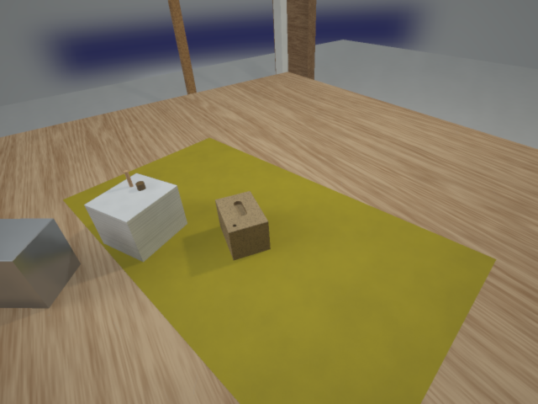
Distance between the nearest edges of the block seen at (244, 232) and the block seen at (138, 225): 1.9 in
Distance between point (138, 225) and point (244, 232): 4.8 in
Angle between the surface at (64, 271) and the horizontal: 90°
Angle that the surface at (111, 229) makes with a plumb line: 0°
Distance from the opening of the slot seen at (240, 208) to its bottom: 0.2 in
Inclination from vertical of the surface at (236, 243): 0°
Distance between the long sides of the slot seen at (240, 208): 0.4 in
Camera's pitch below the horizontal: 36°
